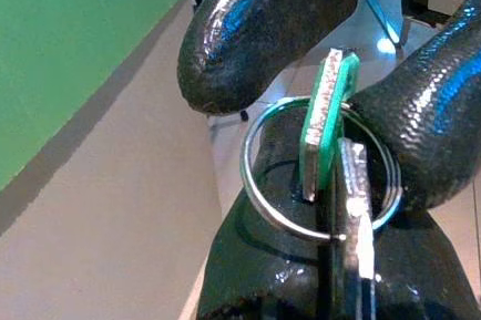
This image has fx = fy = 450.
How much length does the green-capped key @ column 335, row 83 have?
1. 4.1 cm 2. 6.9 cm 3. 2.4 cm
3.

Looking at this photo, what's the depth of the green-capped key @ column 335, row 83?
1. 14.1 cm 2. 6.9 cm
2.

